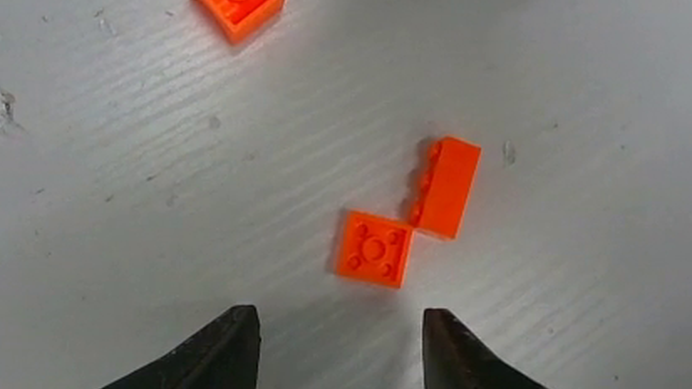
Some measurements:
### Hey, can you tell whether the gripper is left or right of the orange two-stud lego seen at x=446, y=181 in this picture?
left

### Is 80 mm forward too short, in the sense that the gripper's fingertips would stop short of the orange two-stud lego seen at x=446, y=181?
no

